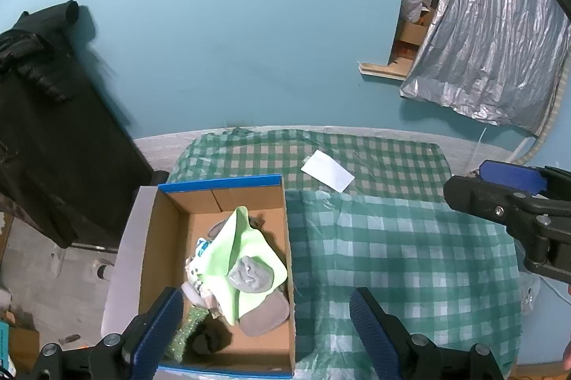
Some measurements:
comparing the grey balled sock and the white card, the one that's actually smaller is the grey balled sock.
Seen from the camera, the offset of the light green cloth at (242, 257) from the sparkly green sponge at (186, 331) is 86 mm right, 114 mm up and 37 mm forward.
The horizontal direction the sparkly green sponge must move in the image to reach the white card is right.
